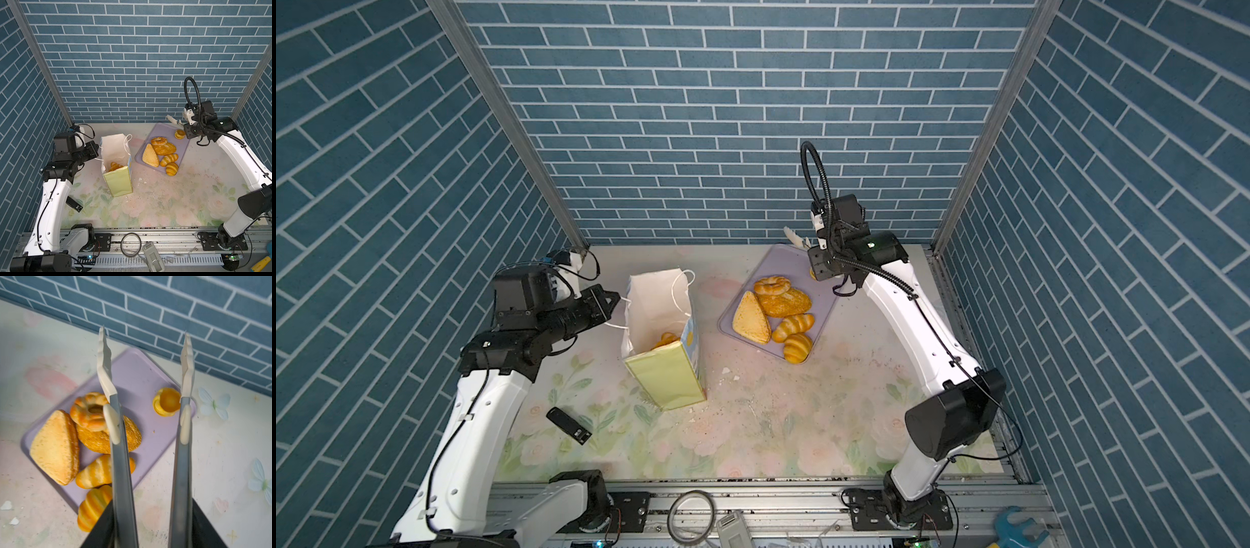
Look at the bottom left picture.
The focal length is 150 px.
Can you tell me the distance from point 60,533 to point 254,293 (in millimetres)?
584

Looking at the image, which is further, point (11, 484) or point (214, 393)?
point (214, 393)

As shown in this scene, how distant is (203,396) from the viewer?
17.71 inches

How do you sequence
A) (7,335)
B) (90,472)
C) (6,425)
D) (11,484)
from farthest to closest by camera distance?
(7,335), (6,425), (11,484), (90,472)

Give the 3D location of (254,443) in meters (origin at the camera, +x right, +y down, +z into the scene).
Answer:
(0.350, 0.086, 0.416)

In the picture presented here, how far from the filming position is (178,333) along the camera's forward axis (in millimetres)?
398

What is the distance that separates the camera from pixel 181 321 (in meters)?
0.37

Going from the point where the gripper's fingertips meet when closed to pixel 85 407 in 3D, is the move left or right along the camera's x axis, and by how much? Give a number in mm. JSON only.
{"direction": "left", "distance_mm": 112}

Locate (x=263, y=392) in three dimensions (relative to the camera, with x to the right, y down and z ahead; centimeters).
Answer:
(42.5, -6.1, 47.6)

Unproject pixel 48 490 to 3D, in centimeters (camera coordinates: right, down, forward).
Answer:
(-19.0, 16.2, 35.2)

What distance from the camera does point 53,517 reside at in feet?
1.10

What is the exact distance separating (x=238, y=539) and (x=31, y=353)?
696mm

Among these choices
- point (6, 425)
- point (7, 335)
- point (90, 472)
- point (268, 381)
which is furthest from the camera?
point (7, 335)

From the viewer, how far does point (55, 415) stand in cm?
32.7

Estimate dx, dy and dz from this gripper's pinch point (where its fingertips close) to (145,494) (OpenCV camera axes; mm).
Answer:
(16, 129, 265)

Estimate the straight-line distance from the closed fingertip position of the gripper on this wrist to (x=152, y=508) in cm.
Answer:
30.3

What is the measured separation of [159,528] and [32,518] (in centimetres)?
27.2

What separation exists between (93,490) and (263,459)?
46.1 cm

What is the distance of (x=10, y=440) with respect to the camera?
380 millimetres

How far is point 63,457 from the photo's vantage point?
330 millimetres

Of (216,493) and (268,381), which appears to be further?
(268,381)

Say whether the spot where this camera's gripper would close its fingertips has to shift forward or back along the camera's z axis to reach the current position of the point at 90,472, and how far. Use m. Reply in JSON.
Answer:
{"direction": "forward", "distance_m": 0.239}

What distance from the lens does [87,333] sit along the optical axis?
1.577 ft

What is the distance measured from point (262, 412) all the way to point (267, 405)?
0.03 metres

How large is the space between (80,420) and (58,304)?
1.112ft

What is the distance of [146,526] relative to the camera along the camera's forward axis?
33.6 centimetres
